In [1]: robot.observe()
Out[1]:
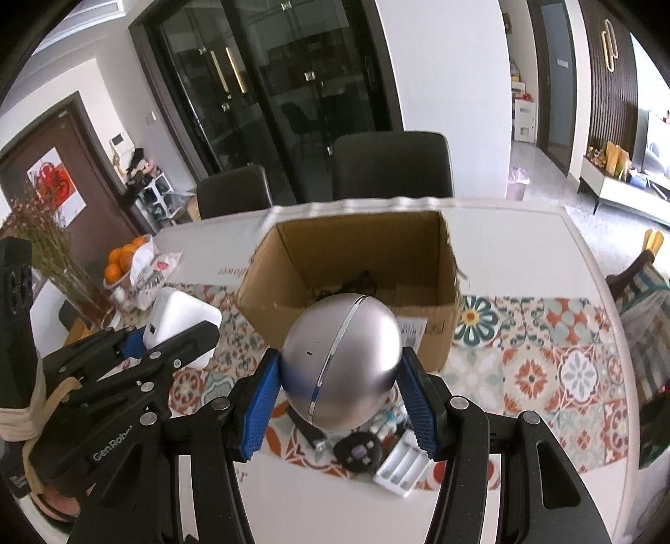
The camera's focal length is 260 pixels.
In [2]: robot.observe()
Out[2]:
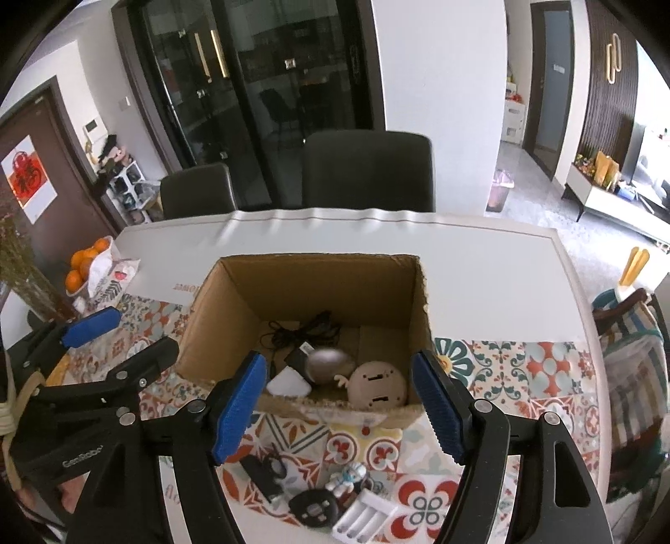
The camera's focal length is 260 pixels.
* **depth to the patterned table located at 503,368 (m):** 0.303
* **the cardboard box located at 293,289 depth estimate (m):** 0.315
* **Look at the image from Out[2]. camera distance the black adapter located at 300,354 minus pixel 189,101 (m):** -0.857
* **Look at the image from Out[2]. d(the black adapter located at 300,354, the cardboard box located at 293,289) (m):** 0.084
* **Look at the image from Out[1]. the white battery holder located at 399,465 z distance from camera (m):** 0.242
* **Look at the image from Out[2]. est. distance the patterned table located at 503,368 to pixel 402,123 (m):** 1.198
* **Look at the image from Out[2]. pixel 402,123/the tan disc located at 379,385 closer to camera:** tan disc located at 379,385
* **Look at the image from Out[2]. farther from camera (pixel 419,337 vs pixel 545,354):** pixel 545,354
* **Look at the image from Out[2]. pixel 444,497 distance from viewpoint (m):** 0.215
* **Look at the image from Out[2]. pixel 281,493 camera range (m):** 0.231
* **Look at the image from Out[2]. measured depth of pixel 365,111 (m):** 1.104
